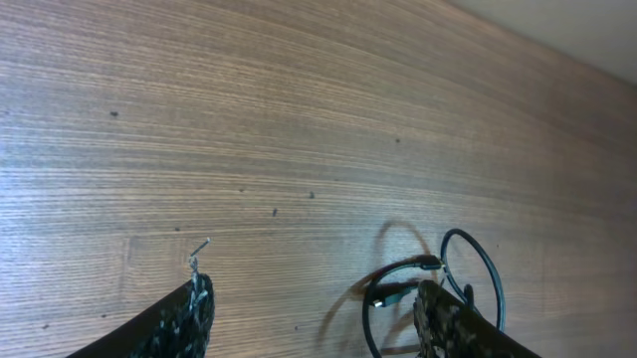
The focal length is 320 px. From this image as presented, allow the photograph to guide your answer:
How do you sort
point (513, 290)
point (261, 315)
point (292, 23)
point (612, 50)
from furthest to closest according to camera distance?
point (612, 50)
point (513, 290)
point (292, 23)
point (261, 315)

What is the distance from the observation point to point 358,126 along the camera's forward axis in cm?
31.2

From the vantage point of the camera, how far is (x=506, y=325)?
14.94 inches

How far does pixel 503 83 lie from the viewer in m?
0.420

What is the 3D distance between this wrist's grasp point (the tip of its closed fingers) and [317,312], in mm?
197

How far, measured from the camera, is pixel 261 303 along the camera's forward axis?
255 mm

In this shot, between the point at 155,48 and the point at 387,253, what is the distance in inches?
10.38

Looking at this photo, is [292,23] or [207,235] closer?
[207,235]

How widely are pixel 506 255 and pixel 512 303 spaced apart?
0.059 m

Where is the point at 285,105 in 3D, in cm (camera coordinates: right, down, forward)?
(-2.9, -6.4, 28.0)

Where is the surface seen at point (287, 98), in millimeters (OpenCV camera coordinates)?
(-28, -71, 281)

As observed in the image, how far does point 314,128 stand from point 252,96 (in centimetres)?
6.0

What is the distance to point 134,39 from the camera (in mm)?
232

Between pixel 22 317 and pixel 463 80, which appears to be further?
pixel 463 80

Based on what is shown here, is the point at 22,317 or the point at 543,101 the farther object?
the point at 543,101

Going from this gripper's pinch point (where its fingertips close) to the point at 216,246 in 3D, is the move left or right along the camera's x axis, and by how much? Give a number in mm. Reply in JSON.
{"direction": "left", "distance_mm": 77}

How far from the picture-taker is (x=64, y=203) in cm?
20.5

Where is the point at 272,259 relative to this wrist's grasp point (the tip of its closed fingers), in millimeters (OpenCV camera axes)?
(-37, 30, 167)

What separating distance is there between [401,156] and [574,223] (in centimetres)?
32.7

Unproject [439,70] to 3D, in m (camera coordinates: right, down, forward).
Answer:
(0.138, -0.126, 0.368)

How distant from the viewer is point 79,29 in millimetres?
218

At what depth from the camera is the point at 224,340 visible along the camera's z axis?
24.0 cm

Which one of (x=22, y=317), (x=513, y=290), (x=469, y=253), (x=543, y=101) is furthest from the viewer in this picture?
(x=543, y=101)

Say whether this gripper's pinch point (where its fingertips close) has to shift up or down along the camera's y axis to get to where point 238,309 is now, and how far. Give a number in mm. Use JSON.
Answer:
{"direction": "down", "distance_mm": 66}

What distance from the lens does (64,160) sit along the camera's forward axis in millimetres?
207

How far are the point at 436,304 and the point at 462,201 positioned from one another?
31.3cm

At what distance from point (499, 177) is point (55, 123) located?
1.444 ft
